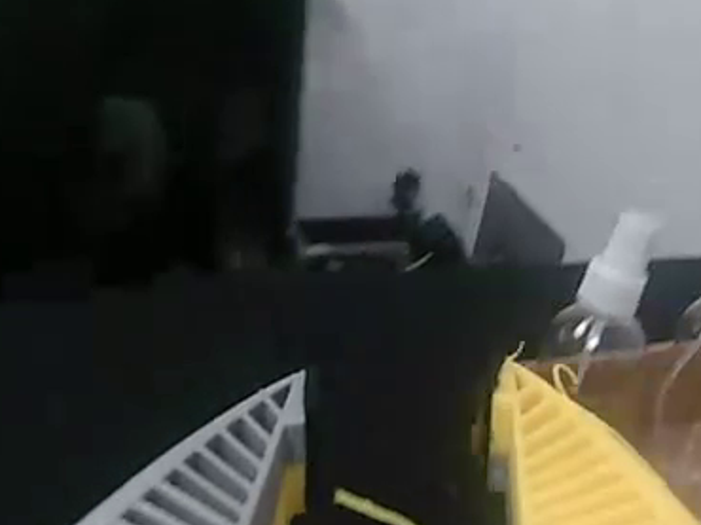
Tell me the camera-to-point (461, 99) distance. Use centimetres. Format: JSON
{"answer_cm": 141.0}
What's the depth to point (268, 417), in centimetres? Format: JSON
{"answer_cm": 12.0}
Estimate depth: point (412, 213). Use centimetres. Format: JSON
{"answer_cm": 188.6}
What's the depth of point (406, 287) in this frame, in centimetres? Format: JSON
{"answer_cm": 55.3}
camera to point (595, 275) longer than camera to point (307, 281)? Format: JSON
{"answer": false}
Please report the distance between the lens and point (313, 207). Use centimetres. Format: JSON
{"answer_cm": 205.5}
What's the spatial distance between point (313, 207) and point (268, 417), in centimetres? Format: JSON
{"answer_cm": 194.3}
